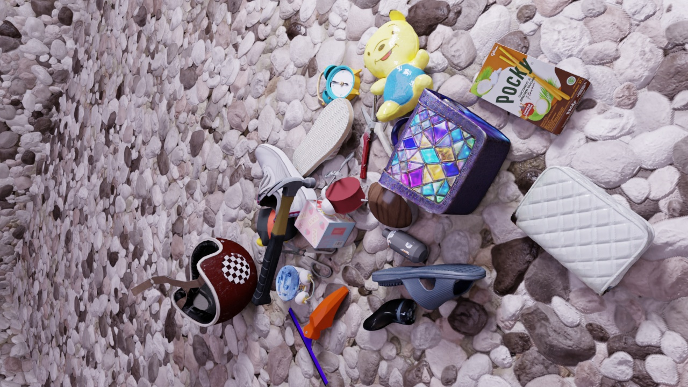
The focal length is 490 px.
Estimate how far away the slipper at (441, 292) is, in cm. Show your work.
Opposite edges: (372, 280), (485, 273)
Physical span across the view ≈ 22.4 cm
Apparent span = √((485 − 372)² + (280 − 273)²) = 113 px
Depth = focal length × physical span ÷ apparent span = 490 × 22.4 ÷ 113 = 97.1 cm
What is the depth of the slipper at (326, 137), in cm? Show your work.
Opposite edges: (349, 102), (300, 174)
Physical span across the view ≈ 21.6 cm
Apparent span = √((349 − 300)² + (174 − 102)²) = 87 px
Depth = focal length × physical span ÷ apparent span = 490 × 21.6 ÷ 87 = 121.7 cm
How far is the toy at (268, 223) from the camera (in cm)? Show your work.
Opposite edges: (256, 229), (296, 229)
Physical span across the view ≈ 10.5 cm
Apparent span = 296 − 256 = 40 px
Depth = focal length × physical span ÷ apparent span = 490 × 10.5 ÷ 40 = 128.6 cm
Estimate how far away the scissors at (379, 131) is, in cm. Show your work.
Opposite edges: (377, 96), (362, 179)
Physical span across the view ≈ 19.1 cm
Apparent span = √((377 − 362)² + (179 − 96)²) = 84 px
Depth = focal length × physical span ÷ apparent span = 490 × 19.1 ÷ 84 = 111.4 cm
